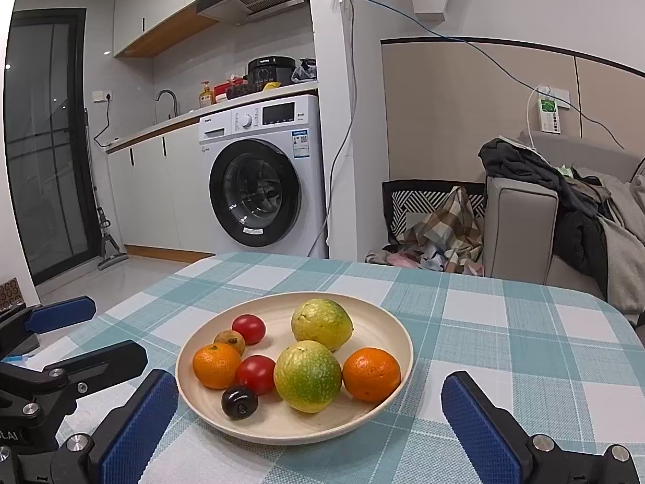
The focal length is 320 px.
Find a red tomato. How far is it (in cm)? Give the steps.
Location: (249, 327)
Opposite edges: (239, 317), (261, 339)
Size in pixels = √((261 - 239)² + (339 - 317)²) = 31 px
Real size ≈ 3.0 cm
Depth = focal length × real size / size in pixels = 320 × 3.0 / 31 = 31.0 cm
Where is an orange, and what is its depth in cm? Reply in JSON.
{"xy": [371, 374], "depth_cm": 20.4}
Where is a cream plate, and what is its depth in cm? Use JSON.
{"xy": [275, 423], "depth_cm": 21.4}
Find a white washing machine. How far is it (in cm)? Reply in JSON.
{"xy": [261, 152], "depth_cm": 119.9}
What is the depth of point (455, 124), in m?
1.29
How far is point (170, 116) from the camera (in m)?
2.05
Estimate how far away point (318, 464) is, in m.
0.18
